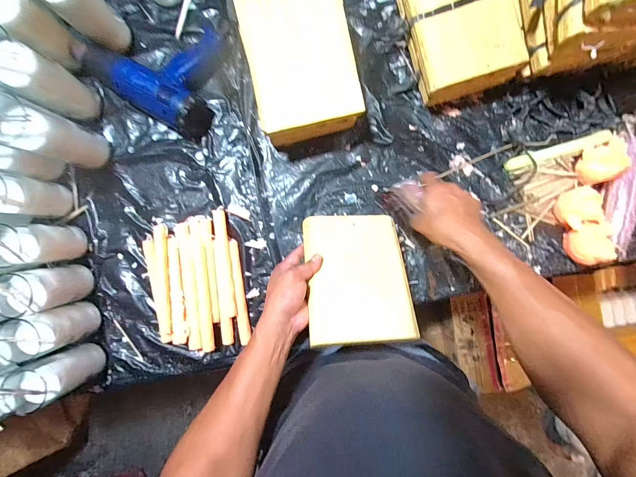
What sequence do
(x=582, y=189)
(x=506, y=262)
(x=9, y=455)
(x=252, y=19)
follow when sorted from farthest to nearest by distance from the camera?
(x=9, y=455) → (x=582, y=189) → (x=252, y=19) → (x=506, y=262)

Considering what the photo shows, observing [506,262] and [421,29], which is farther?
[421,29]

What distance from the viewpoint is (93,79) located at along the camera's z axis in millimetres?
561

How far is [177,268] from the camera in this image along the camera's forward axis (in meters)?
0.55

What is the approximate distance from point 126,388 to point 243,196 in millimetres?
1189

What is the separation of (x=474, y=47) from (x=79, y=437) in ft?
5.86

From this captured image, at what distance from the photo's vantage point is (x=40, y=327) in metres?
0.46

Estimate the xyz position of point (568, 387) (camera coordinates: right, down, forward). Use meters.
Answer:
(0.253, 0.151, 0.305)

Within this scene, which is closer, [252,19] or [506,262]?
[506,262]

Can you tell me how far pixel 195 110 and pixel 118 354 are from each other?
47.5 centimetres

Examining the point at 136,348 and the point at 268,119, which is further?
the point at 136,348

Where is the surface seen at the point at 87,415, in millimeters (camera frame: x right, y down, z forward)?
(-924, 707, 1208)

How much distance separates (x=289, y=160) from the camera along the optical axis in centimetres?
57.8

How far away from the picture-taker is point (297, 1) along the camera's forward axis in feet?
1.57

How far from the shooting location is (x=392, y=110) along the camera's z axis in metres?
0.57

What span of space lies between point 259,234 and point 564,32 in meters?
0.56

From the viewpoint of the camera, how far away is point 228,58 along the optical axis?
562 millimetres

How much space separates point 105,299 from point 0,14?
1.556 feet

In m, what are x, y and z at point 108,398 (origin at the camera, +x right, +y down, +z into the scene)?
(-0.857, 0.655, 1.237)

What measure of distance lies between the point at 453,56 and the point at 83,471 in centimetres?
182.7

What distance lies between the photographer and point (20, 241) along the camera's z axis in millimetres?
454

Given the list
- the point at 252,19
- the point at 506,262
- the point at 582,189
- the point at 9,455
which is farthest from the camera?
the point at 9,455

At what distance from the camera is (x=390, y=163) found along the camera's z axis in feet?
1.90
